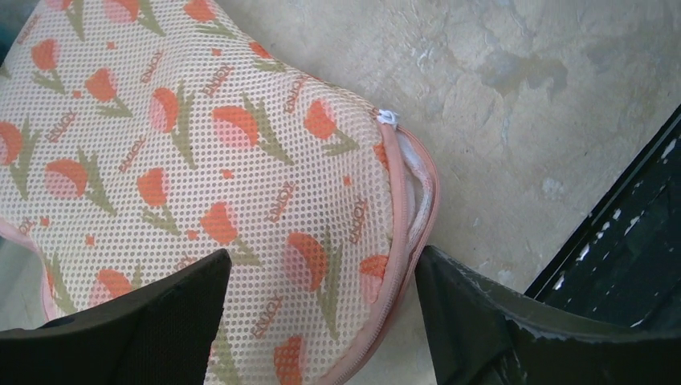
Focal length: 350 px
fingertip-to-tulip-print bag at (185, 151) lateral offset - left: 8 centimetres
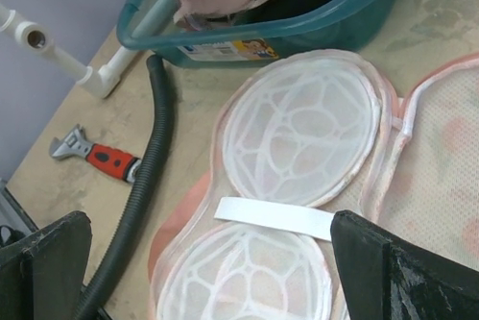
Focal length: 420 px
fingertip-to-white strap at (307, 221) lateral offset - right: 8 centimetres
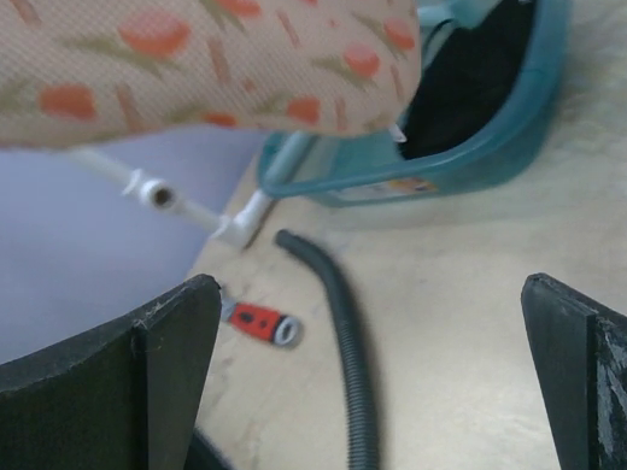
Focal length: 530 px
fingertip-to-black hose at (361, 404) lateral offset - left: 1 centimetre
